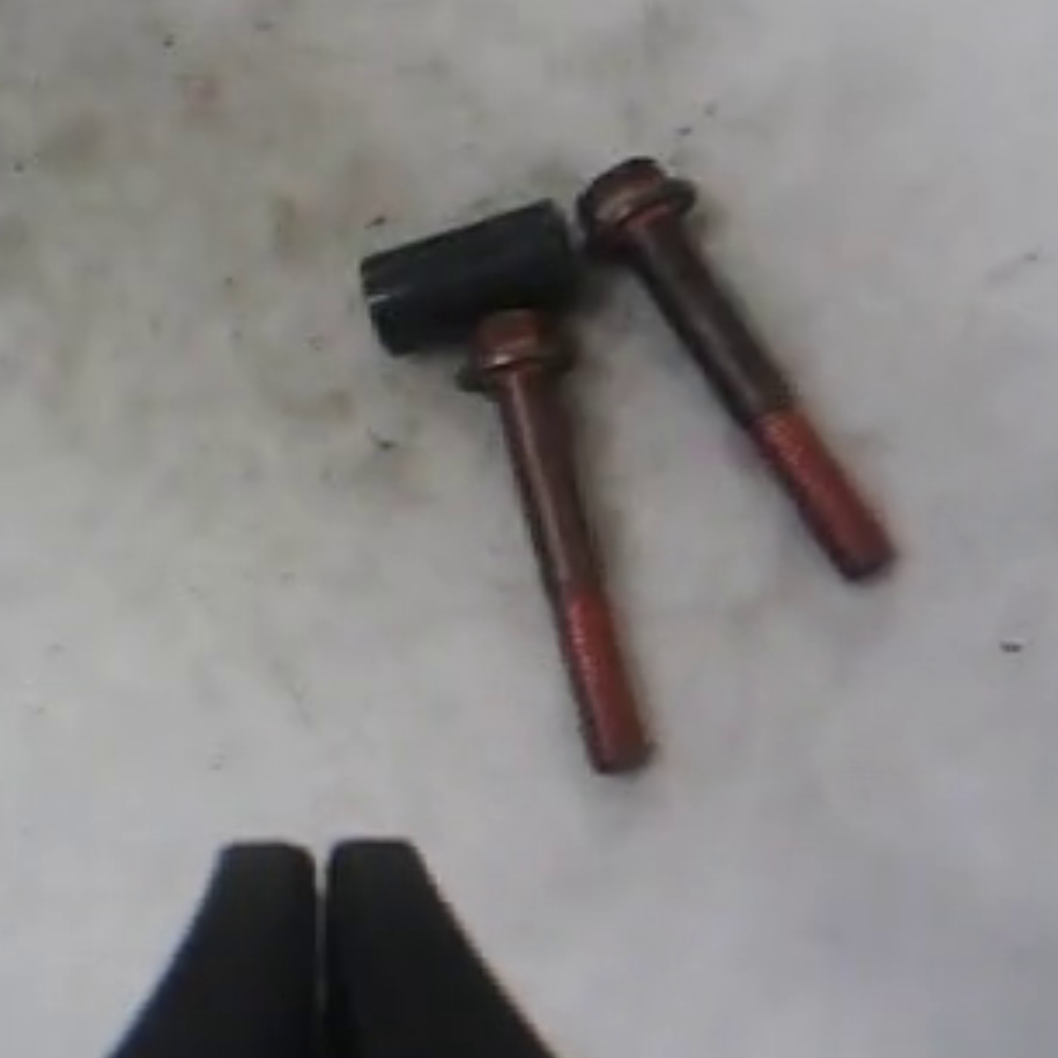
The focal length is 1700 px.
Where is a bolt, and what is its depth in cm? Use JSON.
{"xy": [636, 213], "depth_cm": 27.4}
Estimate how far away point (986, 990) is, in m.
0.25
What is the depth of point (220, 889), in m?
0.10
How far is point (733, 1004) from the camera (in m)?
0.26
